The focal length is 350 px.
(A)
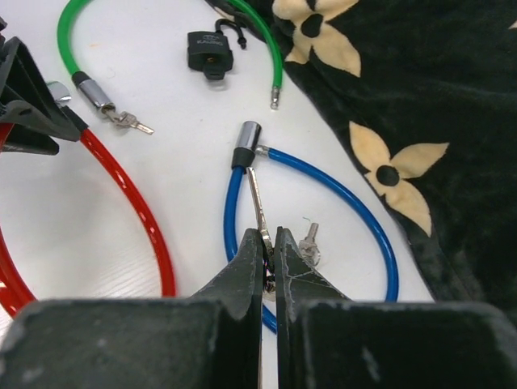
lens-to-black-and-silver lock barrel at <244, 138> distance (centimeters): 38.3
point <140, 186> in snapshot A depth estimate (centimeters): 35.3
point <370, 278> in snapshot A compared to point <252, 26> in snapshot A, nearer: point <370, 278> in snapshot A
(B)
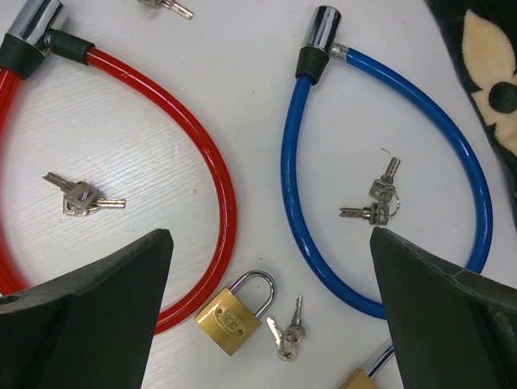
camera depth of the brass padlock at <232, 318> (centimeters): 24.1
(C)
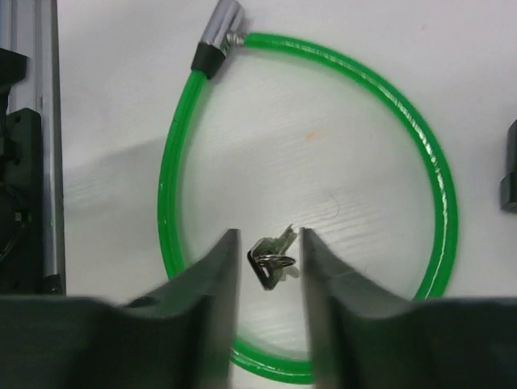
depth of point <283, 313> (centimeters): 20.8
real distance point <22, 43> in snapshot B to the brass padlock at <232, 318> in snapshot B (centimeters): 23.5
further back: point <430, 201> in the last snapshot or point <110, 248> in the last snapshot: point <110, 248> in the last snapshot
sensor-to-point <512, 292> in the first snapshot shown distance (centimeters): 33.4
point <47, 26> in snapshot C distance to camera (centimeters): 33.7
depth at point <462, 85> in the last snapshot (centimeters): 20.6
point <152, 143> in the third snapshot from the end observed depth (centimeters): 38.0
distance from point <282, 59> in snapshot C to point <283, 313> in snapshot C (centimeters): 17.2
